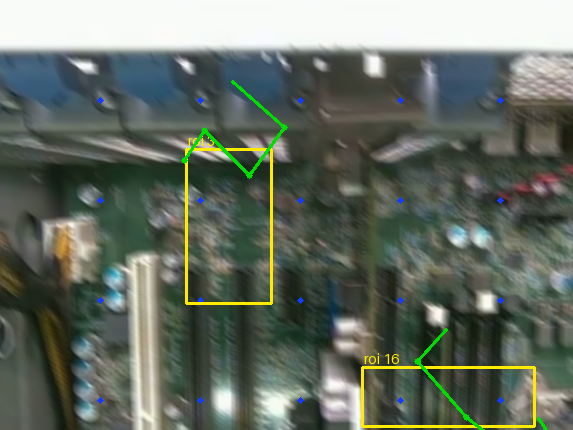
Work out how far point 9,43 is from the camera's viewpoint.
Around 7.2cm.
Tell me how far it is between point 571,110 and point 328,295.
Around 12.2cm.
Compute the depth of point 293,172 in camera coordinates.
Around 22.0cm.
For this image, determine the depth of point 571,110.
Around 19.4cm.
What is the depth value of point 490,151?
Around 20.4cm.
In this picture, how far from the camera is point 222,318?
Around 22.2cm.
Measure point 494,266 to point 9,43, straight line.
Around 20.1cm.
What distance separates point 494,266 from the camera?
Around 21.9cm.
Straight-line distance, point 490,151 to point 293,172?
Around 8.1cm.
